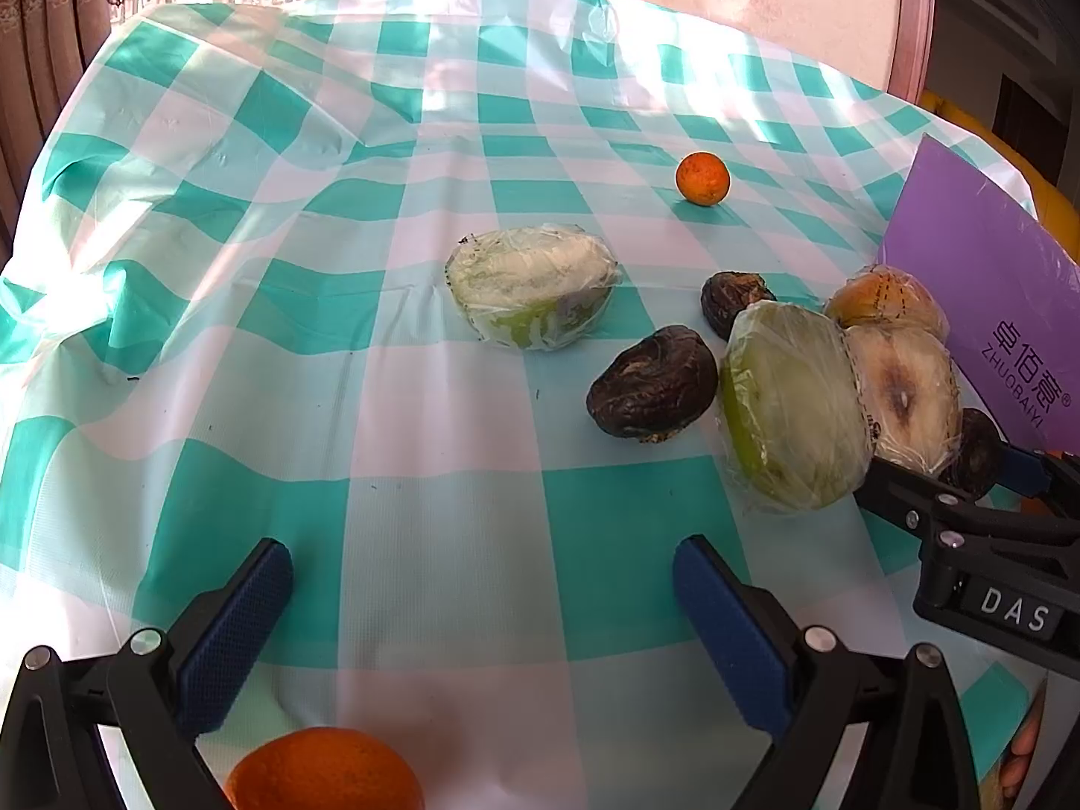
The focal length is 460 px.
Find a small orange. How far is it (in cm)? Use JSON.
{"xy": [702, 176], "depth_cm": 24.3}
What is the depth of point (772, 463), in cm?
9.9
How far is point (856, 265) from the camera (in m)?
0.234
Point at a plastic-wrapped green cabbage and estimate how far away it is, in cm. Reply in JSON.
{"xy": [529, 288], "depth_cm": 13.5}
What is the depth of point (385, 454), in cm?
13.7
